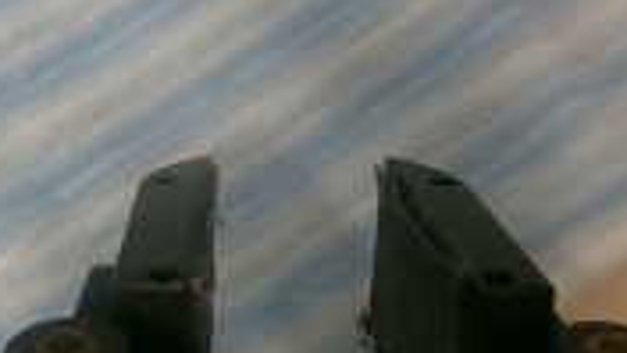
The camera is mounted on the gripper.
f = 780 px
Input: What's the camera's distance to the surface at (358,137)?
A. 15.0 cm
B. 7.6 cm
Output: A
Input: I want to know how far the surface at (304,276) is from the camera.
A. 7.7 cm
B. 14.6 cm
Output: B
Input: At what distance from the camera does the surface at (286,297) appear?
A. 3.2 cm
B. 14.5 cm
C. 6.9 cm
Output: B
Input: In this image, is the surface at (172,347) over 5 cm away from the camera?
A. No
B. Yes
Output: B
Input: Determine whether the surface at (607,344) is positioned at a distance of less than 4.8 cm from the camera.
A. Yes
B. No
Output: B
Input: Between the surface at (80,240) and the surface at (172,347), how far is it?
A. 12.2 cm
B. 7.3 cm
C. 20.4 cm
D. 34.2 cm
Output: B
